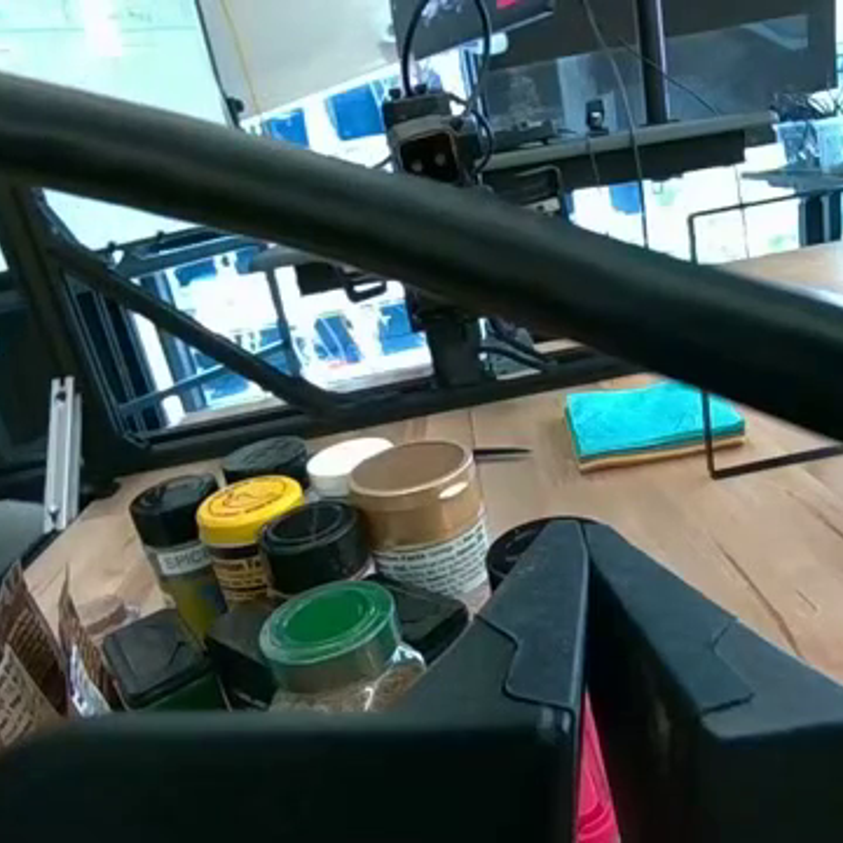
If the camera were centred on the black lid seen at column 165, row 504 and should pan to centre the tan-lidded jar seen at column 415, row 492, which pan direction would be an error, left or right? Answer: Left.
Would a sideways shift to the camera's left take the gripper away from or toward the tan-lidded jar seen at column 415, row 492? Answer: Toward.
